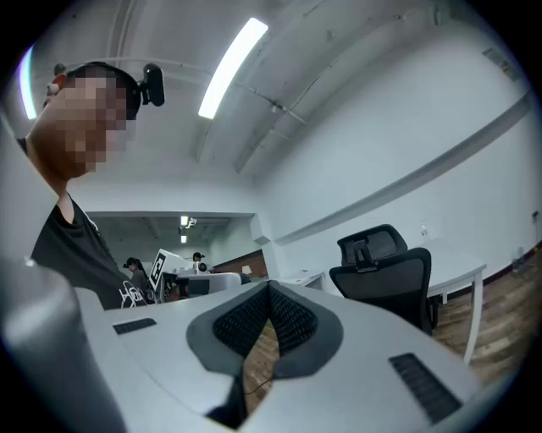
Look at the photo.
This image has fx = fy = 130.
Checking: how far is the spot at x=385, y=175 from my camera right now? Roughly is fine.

I'd say 1.1 m.

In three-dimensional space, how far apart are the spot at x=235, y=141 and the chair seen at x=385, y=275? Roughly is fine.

It comes to 2.8 m.

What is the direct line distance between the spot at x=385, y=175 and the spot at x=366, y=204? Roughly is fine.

About 0.4 m apart.

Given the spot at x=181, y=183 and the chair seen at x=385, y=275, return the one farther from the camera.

The spot at x=181, y=183 is further away.

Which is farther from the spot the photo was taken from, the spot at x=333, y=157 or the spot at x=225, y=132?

The spot at x=225, y=132 sits farther back.

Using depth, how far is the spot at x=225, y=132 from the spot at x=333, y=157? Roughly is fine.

That's roughly 1.8 m.

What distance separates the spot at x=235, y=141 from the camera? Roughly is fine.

2.2 m from the camera.

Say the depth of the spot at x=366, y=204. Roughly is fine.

The depth is 1.4 m.

